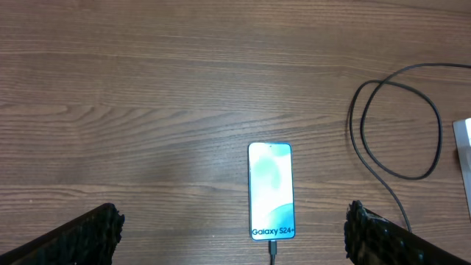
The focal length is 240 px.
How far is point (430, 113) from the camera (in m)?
0.487
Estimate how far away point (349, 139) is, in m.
0.447
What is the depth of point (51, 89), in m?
0.378
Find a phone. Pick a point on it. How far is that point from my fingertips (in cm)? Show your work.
Where the fingertips would meet: at (233, 217), depth ≈ 9.5 cm
Phone: at (270, 164), depth ≈ 40.6 cm
Forward = object depth - fingertip depth = 40.6 - 9.5 = 31.1 cm
Right of the fingertips ≈ 5.9 cm
Down from the fingertips ≈ 2.0 cm
Total distance = sqrt(forward^2 + right^2 + down^2) = sqrt(31.1^2 + 5.9^2 + 2.0^2) = 31.7 cm
